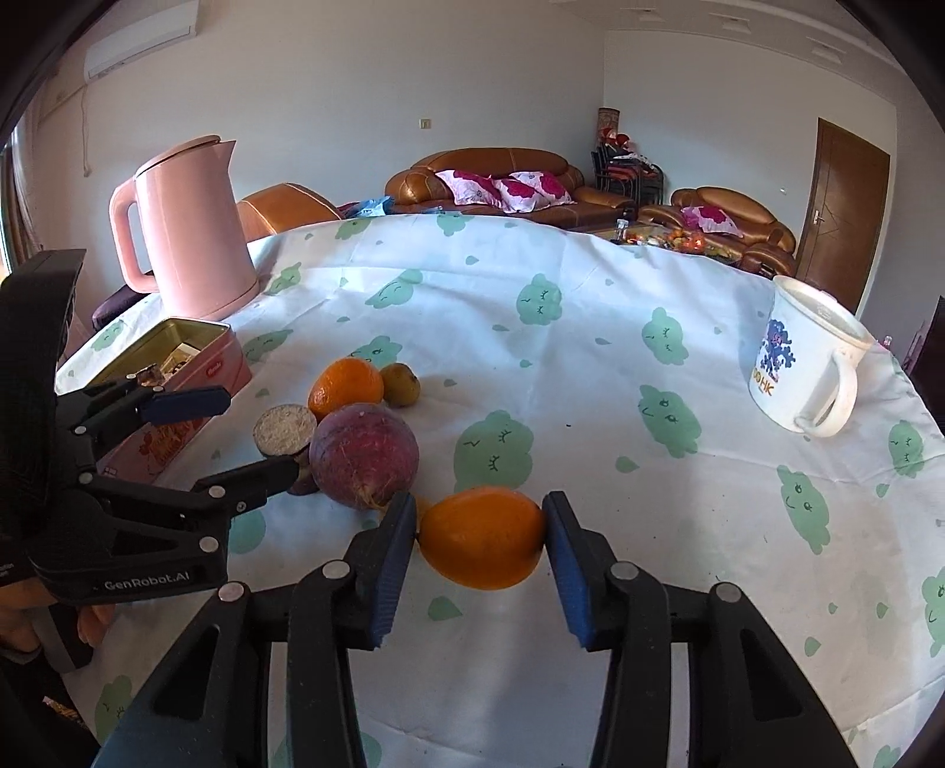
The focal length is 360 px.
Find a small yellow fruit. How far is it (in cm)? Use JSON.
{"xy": [401, 387], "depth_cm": 21.7}
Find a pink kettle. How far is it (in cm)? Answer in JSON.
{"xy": [205, 273], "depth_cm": 31.1}
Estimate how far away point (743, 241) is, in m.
2.288
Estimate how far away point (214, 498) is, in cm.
10.5
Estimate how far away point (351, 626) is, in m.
0.059
